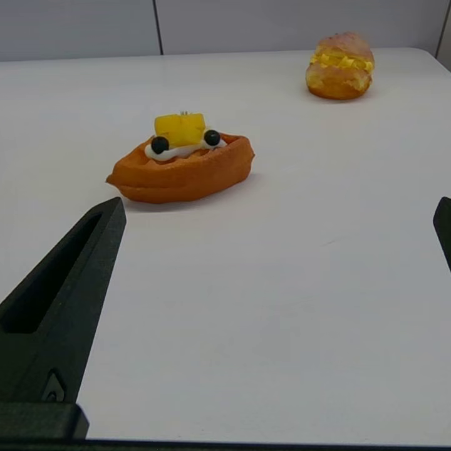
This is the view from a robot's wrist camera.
| breadth of the cream puff at <340, 66> (centimetres) | 7.5 |
